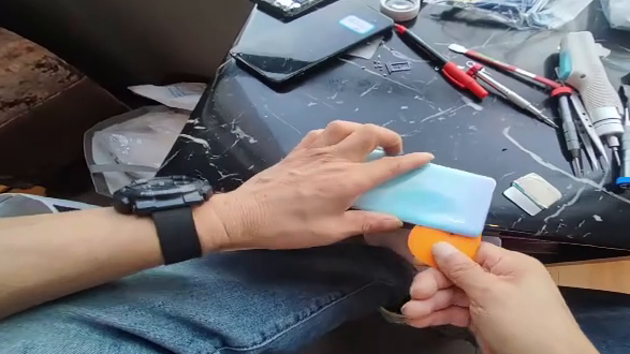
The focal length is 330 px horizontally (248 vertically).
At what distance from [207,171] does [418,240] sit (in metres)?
0.19

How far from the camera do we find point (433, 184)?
10.32 inches

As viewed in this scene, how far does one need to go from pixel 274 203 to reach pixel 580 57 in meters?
0.35

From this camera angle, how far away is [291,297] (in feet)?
1.01

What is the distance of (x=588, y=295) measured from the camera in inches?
12.00

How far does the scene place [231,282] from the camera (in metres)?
0.29

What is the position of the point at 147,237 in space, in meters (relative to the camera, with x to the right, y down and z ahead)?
(-0.086, 0.042, 0.203)

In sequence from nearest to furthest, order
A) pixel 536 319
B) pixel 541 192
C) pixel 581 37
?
pixel 536 319
pixel 541 192
pixel 581 37

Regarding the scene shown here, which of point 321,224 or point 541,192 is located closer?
point 321,224

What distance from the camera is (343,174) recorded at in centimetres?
23.1

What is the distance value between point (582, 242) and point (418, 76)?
0.841 feet

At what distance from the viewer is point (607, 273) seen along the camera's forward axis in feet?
2.40

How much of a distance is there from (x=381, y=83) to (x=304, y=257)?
9.92 inches

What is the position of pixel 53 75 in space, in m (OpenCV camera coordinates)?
(-0.464, -0.246, 0.740)

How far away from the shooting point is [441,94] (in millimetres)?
317

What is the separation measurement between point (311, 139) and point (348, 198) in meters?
0.07

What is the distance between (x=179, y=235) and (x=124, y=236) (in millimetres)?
26

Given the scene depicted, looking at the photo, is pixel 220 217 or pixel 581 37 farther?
pixel 581 37

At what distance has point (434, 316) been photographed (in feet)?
0.71

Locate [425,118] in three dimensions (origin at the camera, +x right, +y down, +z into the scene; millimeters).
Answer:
(105, -74, 305)

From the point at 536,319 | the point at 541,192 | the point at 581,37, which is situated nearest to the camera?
the point at 536,319

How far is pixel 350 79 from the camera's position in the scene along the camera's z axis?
1.116 ft
